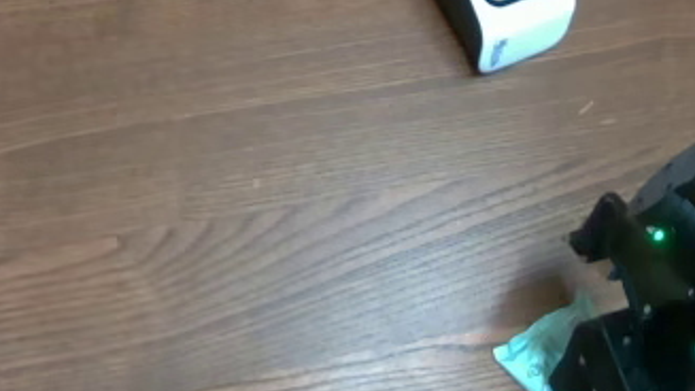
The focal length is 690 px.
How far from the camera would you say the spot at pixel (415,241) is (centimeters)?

The depth is 53.6 cm.

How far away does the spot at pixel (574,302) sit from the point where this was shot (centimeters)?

Its depth is about 52.4 cm.

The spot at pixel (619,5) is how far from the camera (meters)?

About 0.625 m from the camera.

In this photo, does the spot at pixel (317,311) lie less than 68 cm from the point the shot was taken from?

Yes.

